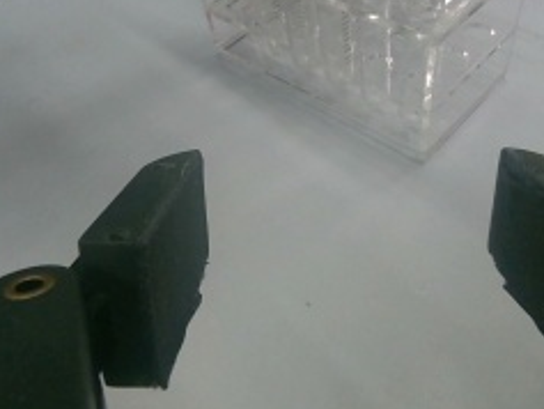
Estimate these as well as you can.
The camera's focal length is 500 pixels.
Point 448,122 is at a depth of 24.3 centimetres.
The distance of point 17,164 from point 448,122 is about 22.9 centimetres.
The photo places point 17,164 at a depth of 27.9 centimetres.
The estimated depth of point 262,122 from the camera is 27.2 centimetres.
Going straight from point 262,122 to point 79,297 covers 21.2 centimetres.
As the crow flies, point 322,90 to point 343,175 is 5.9 centimetres.
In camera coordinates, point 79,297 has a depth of 6.9 centimetres.
